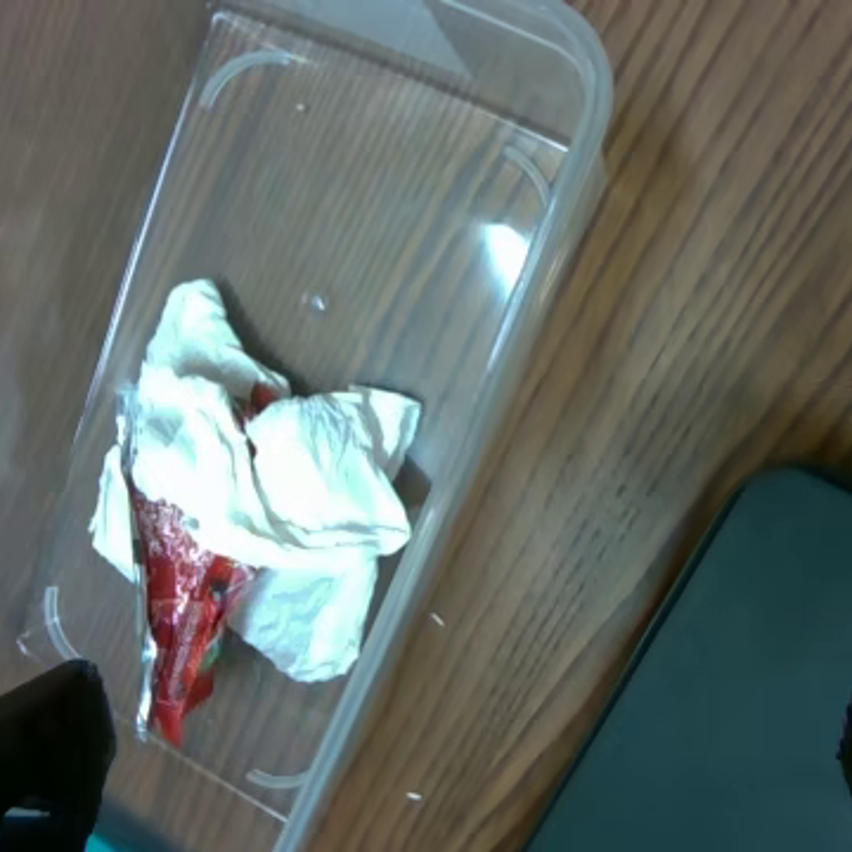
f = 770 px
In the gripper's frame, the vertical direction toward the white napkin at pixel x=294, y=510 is down.
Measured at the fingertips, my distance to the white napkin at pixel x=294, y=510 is 176 mm.
